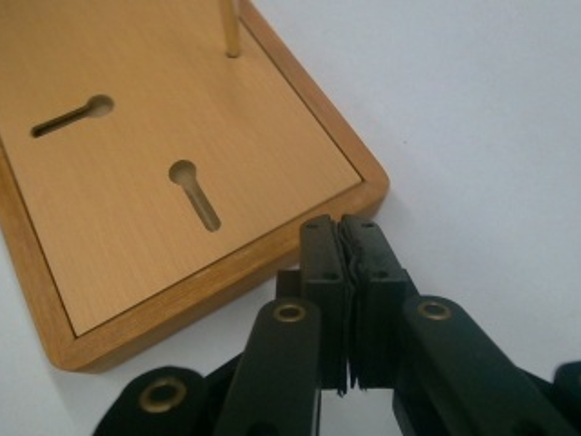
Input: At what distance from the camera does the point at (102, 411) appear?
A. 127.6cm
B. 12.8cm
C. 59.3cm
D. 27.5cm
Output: B. 12.8cm
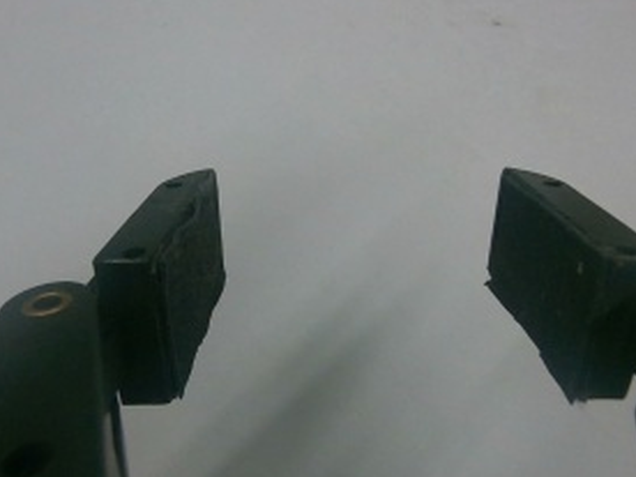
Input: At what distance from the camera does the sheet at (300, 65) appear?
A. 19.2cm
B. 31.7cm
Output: A. 19.2cm
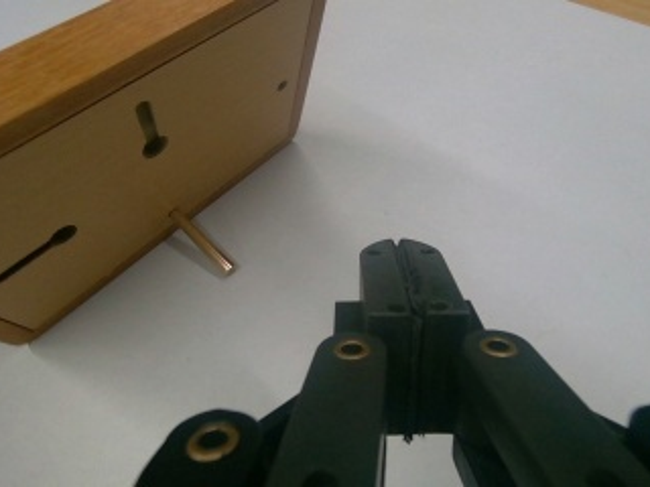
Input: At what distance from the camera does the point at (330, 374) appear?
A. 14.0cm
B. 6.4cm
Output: B. 6.4cm
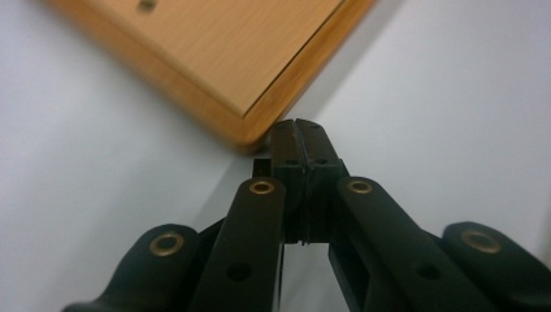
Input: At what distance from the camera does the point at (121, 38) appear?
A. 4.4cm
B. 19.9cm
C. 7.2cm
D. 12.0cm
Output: D. 12.0cm
